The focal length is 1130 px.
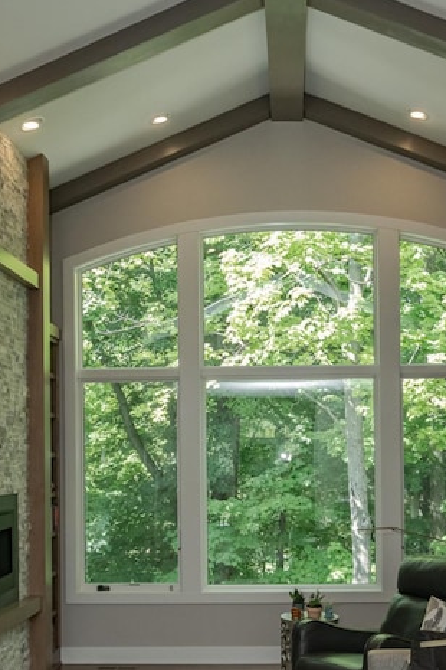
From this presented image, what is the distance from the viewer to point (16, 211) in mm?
7323

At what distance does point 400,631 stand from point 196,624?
246 centimetres

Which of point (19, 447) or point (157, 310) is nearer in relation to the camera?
point (19, 447)

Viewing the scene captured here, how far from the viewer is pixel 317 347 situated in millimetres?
8398

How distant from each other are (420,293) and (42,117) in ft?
10.2

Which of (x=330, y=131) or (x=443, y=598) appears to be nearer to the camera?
(x=443, y=598)

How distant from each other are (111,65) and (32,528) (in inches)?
120

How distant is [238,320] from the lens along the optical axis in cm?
847

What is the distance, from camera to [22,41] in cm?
594

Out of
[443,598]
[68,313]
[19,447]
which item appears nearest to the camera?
[443,598]

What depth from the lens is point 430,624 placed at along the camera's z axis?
5.28 meters

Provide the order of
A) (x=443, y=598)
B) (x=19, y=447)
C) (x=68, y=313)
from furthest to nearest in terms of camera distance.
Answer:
(x=68, y=313) > (x=19, y=447) > (x=443, y=598)

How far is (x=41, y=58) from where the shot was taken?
624 cm

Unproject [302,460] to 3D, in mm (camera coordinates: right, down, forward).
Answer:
(593, 930, 8372)

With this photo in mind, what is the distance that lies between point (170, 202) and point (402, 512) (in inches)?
112

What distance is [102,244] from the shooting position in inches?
337

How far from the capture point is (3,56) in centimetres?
606

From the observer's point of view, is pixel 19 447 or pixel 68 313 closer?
pixel 19 447

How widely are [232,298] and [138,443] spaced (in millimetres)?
1280

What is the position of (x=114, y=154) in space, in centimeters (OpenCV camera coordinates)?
(-77, -128, 823)

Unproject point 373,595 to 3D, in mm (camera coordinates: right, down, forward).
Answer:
(1086, 1883, 8088)

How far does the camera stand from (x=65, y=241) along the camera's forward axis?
28.2ft

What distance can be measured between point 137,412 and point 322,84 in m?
2.74
